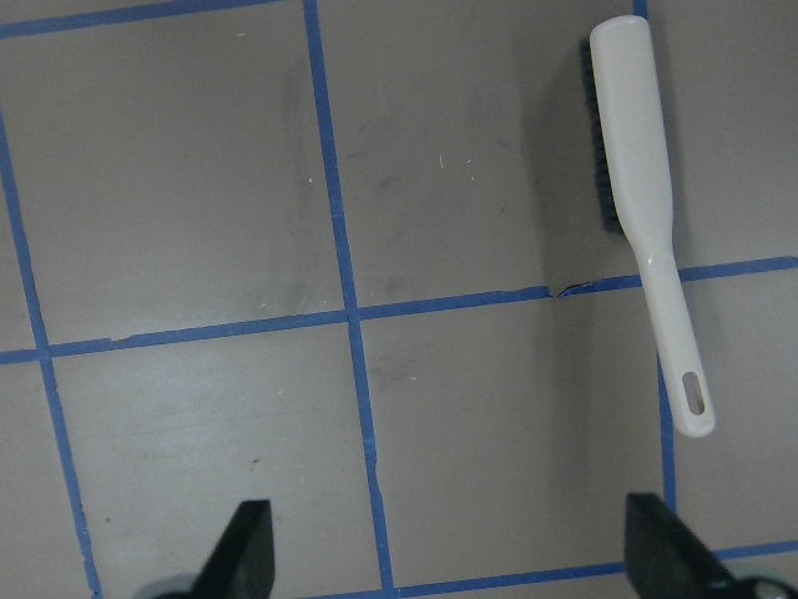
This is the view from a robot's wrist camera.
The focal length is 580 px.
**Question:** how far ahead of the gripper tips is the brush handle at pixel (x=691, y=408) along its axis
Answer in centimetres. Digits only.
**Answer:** 22.0

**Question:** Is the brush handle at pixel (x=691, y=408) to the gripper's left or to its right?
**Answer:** right

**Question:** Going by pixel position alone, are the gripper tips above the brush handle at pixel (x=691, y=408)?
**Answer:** no

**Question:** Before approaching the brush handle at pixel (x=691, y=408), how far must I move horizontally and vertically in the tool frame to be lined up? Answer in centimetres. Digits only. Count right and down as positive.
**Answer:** (17.7, 3.6)

